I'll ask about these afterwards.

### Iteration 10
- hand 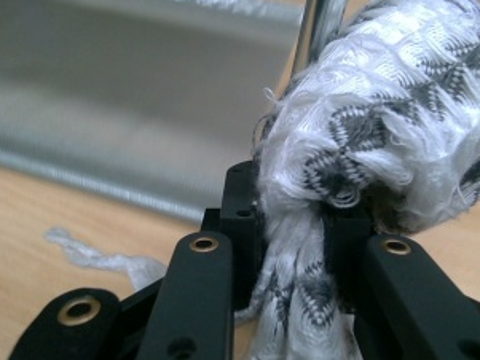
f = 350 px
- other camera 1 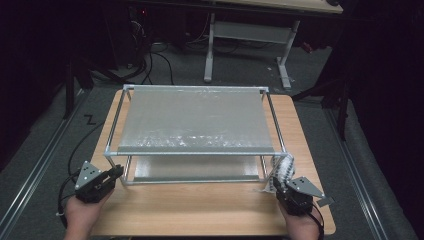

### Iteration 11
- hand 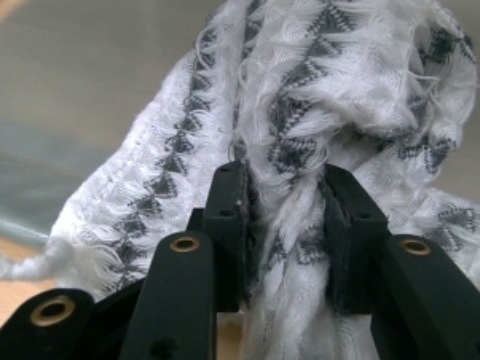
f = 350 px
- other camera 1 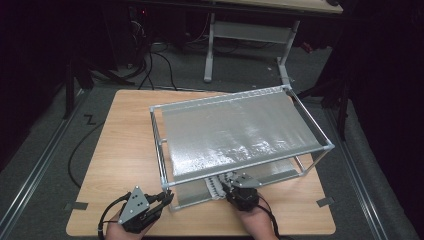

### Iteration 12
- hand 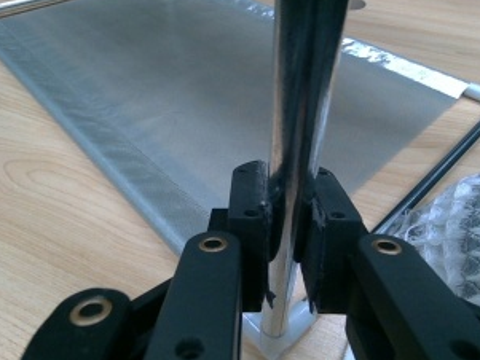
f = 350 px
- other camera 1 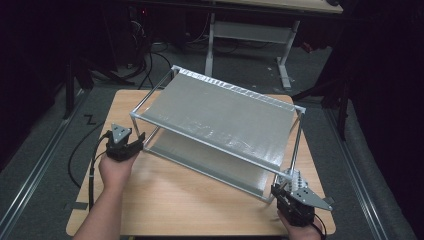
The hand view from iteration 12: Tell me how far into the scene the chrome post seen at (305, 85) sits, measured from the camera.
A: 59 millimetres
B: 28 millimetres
A
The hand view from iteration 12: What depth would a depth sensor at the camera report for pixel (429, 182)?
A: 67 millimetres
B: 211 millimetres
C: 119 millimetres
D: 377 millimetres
B
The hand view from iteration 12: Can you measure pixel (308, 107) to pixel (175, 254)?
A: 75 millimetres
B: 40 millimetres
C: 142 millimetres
C
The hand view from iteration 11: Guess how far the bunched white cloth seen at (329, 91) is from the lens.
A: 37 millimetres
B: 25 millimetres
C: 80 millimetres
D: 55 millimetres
C
